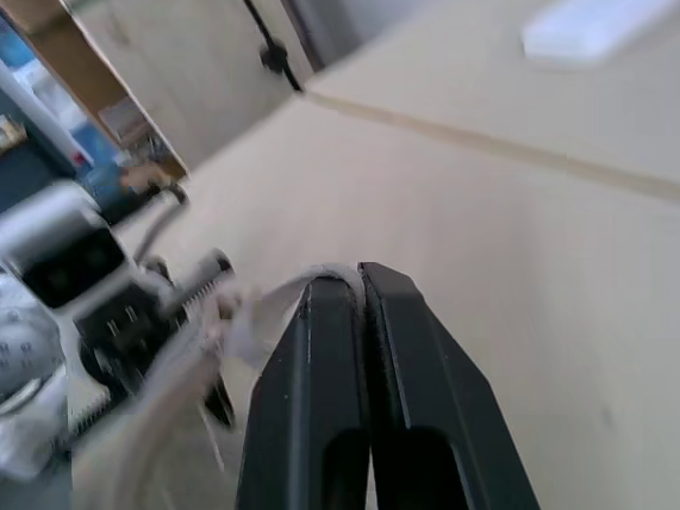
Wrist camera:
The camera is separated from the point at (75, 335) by 23.5 cm.
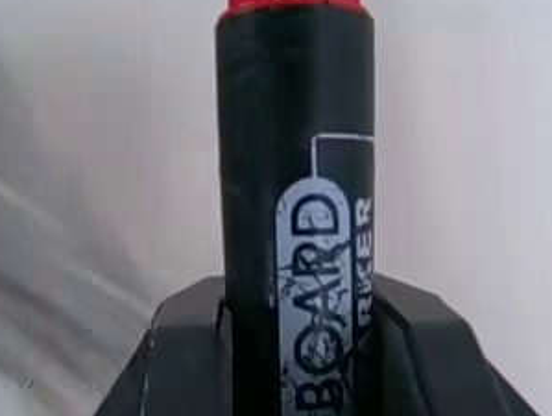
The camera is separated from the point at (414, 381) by 7.0 cm.
